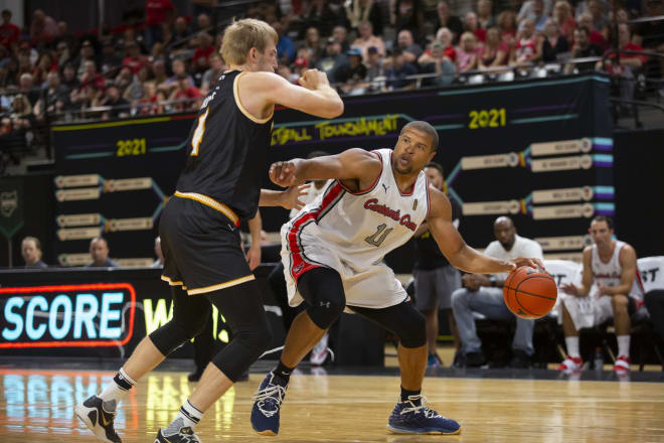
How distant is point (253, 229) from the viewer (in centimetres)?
513

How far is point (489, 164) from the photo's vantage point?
12469 mm

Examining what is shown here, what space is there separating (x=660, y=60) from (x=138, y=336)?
24.3ft

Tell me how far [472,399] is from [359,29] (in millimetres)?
9526

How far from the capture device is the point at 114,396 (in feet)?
14.4

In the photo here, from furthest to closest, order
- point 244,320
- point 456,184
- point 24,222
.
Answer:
point 24,222 → point 456,184 → point 244,320

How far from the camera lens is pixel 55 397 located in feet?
23.2

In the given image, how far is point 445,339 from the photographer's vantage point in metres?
12.6

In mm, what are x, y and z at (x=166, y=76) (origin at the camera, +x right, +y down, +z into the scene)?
(-2876, -2526, 17094)

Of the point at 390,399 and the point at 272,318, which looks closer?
the point at 390,399

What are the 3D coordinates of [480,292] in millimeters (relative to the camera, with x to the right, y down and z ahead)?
(1495, 715, 9914)

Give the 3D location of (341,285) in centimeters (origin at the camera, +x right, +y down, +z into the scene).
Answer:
(5, 32, 493)

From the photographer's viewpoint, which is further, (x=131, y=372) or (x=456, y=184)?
(x=456, y=184)

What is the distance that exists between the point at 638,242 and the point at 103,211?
8.13 metres

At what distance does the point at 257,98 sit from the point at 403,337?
5.47ft

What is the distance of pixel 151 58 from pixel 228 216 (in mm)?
14284

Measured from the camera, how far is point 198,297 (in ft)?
14.3

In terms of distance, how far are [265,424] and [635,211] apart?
8.35m

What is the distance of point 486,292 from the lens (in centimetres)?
992

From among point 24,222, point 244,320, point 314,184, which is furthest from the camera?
point 24,222

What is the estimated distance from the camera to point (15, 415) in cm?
586

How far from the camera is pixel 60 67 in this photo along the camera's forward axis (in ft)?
65.6
